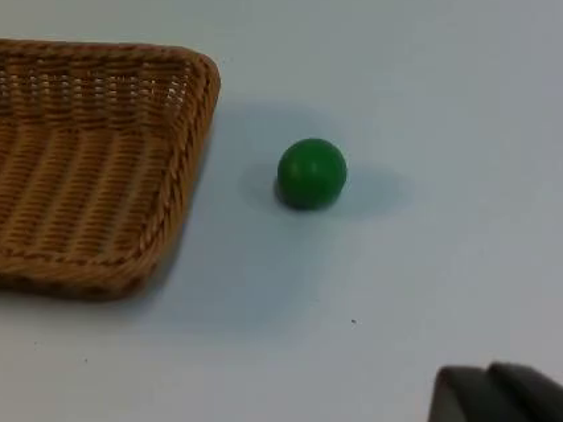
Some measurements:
open gripper how much for the ball at pixel (311, 175)? (in m) Leave out the unit. Answer: 0.043
Depth check: which is nearer the camera, the basket at pixel (25, 46) or the ball at pixel (311, 175)? Answer: ball
